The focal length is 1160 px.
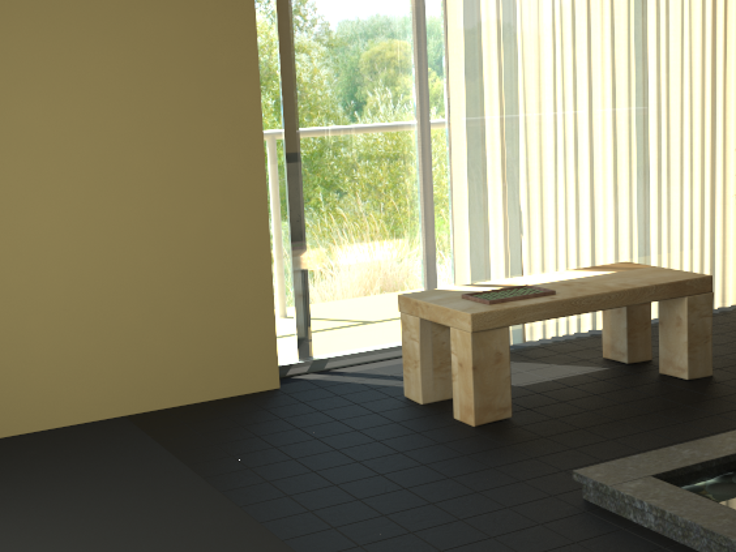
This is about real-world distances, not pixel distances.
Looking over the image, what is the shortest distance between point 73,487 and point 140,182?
123 centimetres

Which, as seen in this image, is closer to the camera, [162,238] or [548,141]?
[162,238]

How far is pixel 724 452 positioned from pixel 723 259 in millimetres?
2532

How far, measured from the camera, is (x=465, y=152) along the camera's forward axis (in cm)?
492

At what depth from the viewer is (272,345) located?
466cm

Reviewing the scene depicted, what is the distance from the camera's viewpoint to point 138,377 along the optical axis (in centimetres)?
442

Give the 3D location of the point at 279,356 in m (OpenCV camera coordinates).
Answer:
(-0.37, 0.34, 4.87)

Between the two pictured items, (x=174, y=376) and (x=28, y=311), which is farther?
(x=174, y=376)

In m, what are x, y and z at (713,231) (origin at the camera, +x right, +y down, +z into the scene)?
(1.70, -0.22, 5.63)

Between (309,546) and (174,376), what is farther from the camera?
(174,376)

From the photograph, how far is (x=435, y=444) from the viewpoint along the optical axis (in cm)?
384

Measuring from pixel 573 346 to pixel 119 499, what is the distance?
236 cm

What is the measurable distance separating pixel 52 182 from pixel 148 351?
2.39 feet

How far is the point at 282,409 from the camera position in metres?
4.38

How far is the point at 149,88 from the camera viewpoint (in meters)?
4.31

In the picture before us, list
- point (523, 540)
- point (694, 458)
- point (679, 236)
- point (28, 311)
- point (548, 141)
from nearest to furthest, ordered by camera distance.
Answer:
point (523, 540), point (694, 458), point (28, 311), point (548, 141), point (679, 236)

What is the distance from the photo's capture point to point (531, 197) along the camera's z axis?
5.10 metres

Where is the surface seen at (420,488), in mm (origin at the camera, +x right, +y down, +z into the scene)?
(157, 629, 3427)

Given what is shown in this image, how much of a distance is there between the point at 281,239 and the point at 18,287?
1.10 metres

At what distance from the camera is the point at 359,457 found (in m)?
3.75

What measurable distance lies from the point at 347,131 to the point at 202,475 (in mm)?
1797

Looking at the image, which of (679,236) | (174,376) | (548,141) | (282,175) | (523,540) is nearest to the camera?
(523,540)

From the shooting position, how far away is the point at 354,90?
4.88 meters
